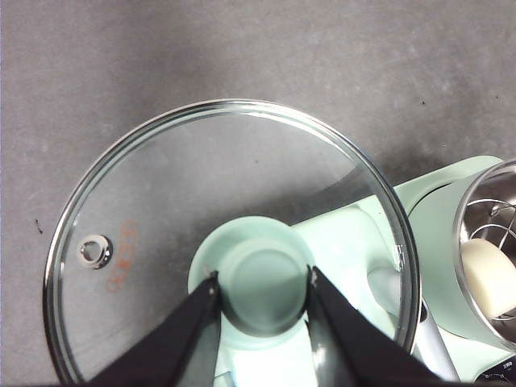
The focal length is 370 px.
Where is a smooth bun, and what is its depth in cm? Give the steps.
Location: (489, 276)
Endpoints: (484, 240), (498, 316)
Size in the image = sqrt((498 - 484)**2 + (316 - 240)**2) = 77 px
Real size ~ 6.0 cm
Depth = focal length * real size / size in the image = 370 * 6.0 / 77 = 28.8 cm
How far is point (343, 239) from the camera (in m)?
0.319
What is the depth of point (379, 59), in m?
0.461
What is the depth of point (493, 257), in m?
0.292
